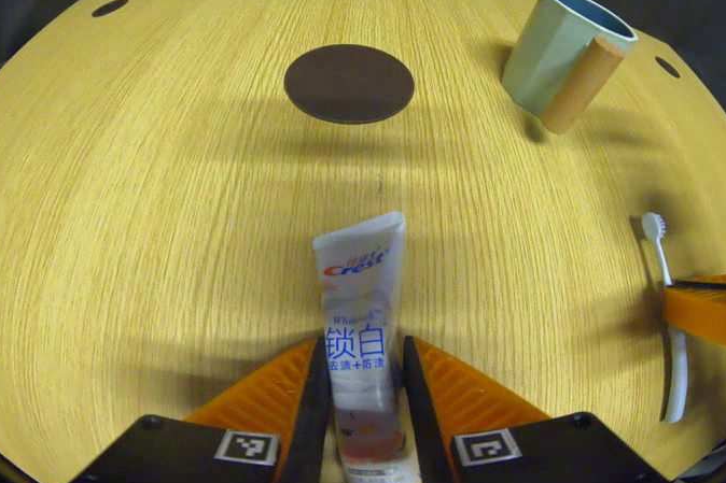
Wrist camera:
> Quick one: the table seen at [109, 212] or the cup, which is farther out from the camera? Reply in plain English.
The cup is further away.
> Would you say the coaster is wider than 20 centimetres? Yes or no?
no
